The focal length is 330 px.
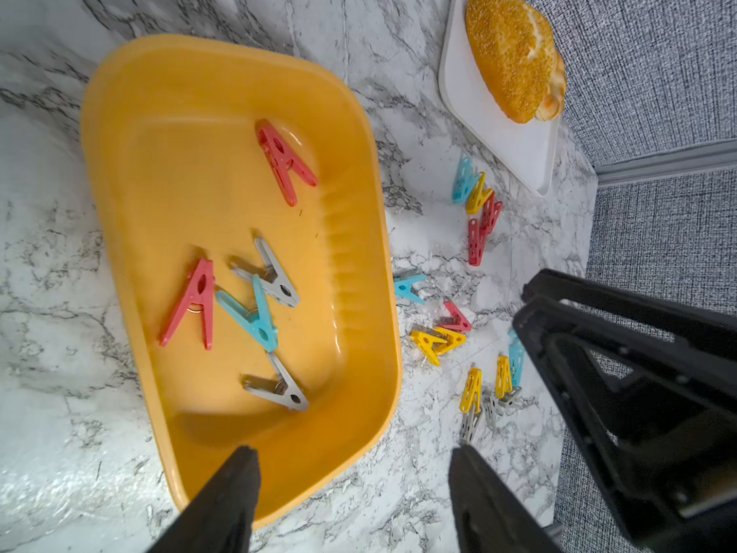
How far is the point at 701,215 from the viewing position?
2.168 feet

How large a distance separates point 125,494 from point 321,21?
1.126 feet

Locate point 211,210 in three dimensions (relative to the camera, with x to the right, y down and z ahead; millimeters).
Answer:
(-104, -41, 210)

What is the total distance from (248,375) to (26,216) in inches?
5.92

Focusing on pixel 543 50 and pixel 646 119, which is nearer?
pixel 543 50

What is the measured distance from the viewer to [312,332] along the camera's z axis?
0.877 feet

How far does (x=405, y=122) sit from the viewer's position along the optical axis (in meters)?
0.34

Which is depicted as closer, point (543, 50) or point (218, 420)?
point (218, 420)

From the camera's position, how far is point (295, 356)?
0.26 m

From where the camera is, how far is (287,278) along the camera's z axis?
0.24m

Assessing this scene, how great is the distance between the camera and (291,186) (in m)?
0.25

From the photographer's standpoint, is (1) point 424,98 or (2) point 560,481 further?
(2) point 560,481

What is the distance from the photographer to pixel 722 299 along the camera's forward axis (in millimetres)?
621

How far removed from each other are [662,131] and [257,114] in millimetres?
797

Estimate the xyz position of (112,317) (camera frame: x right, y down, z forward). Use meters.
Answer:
(-0.148, 0.022, 0.178)

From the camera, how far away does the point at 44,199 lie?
157mm

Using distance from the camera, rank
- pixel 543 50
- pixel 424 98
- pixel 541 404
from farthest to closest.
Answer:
pixel 541 404
pixel 543 50
pixel 424 98

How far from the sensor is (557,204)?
615 mm

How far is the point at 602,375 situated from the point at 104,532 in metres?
0.27

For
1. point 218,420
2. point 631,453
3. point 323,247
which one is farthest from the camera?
point 323,247

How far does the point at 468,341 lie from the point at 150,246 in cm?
37.0

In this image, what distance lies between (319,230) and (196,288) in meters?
0.11

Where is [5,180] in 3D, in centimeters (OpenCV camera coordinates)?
(-17.8, -4.4, 14.7)
